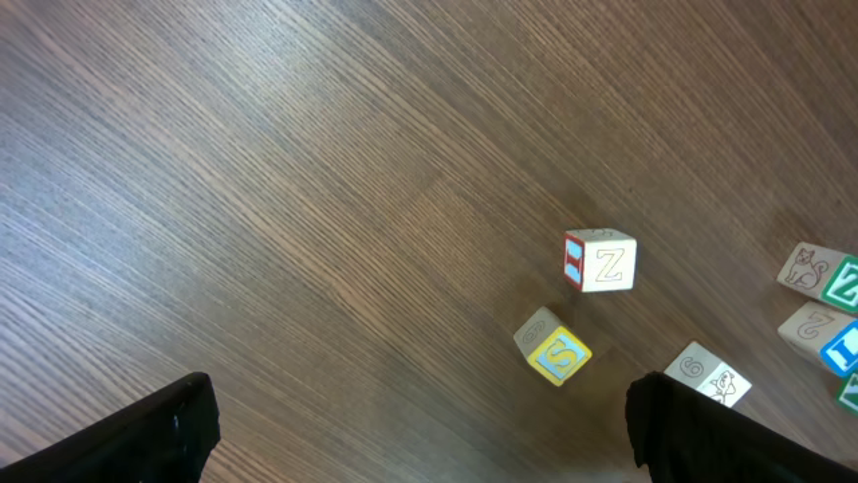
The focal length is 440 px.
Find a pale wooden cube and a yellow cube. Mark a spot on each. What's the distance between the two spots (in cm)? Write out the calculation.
Pale wooden cube: pixel (599, 256), depth ≈ 24.3 cm
Yellow cube: pixel (555, 350), depth ≈ 25.4 cm
Offset across the image ≈ 5.9 cm
Depth offset = 25.4 - 24.3 = 1.1 cm
Straight-line distance = sqrt(offset across the image^2 + depth offset^2) = sqrt(5.9^2 + 1.1^2) = 6.0 cm
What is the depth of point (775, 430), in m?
0.321
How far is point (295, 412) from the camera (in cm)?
28.3
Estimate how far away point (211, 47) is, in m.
0.228
